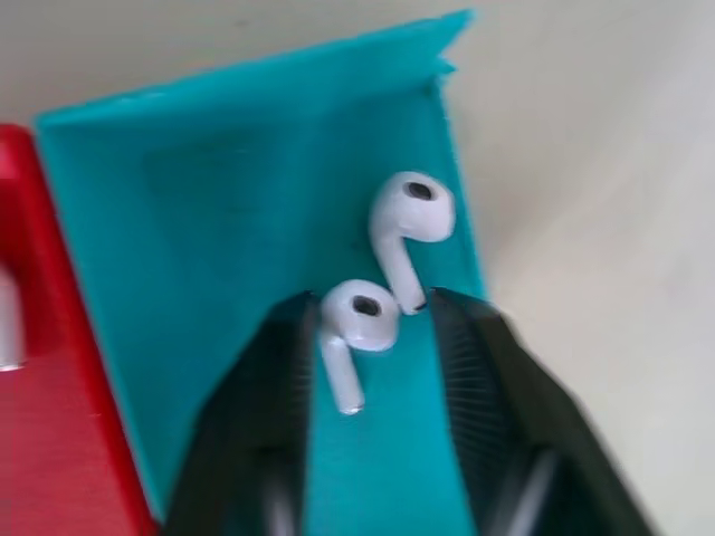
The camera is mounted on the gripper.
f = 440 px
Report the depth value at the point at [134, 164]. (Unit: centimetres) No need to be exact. 9 cm, roughly.
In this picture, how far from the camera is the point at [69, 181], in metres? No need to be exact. It's roughly 0.07 m from the lens.
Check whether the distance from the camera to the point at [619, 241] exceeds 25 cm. no
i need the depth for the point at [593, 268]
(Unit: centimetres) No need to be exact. Somewhere near 11 cm.
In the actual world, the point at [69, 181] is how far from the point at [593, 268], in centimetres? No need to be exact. I get 12 cm.
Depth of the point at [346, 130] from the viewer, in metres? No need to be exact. The depth is 0.10 m.
